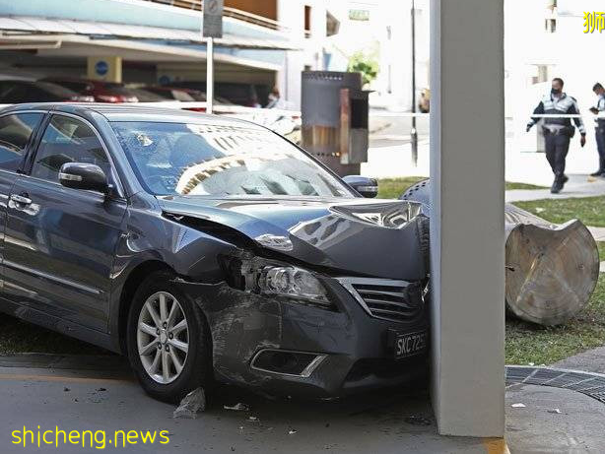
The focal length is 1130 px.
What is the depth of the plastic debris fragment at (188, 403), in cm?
591.8
